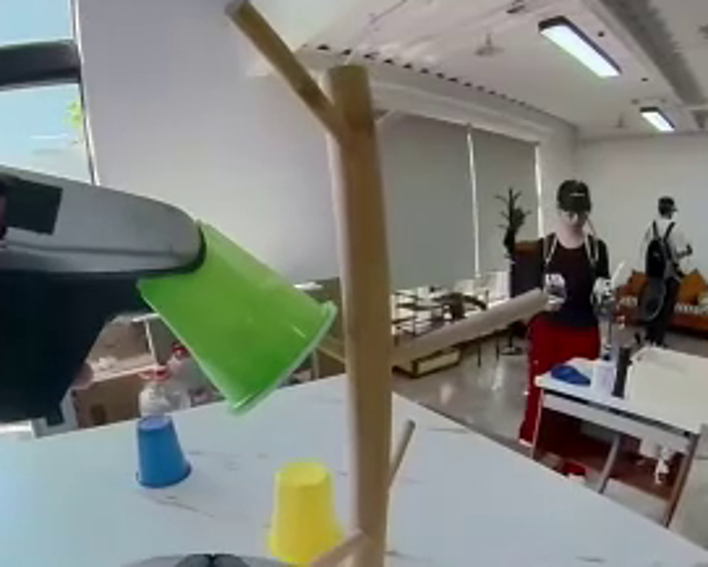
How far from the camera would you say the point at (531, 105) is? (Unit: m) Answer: 5.235 m
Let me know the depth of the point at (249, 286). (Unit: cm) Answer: 16.1 cm
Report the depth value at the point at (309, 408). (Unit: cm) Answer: 64.3 cm
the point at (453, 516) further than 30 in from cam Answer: No
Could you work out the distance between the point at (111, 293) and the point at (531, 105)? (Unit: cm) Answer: 610.3 cm
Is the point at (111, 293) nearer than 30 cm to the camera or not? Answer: Yes
